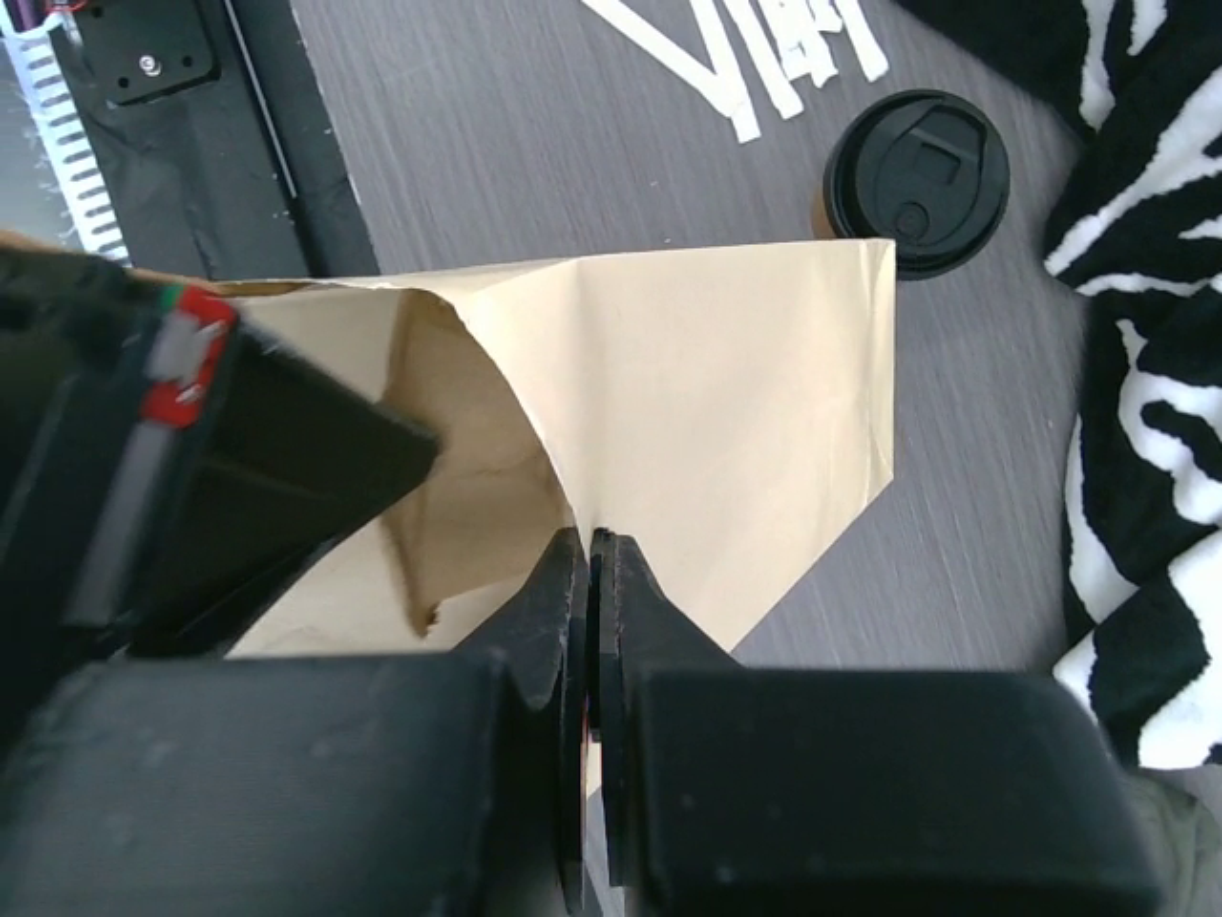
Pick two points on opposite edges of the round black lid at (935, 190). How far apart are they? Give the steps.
True span ~ 8.7 cm
Endpoints: (848, 129), (994, 231)
Span in the image = sqrt((994 - 848)**2 + (231 - 129)**2) = 178 px
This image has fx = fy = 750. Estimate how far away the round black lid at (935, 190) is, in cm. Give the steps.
Depth = focal length * true span / span in the image = 750 * 8.7 / 178 = 36.7 cm
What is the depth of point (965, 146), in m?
0.347
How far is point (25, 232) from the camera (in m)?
0.452
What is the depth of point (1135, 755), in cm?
42.4
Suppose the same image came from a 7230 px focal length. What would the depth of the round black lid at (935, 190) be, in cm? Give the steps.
Depth = focal length * true span / span in the image = 7230 * 8.7 / 178 = 353.4 cm
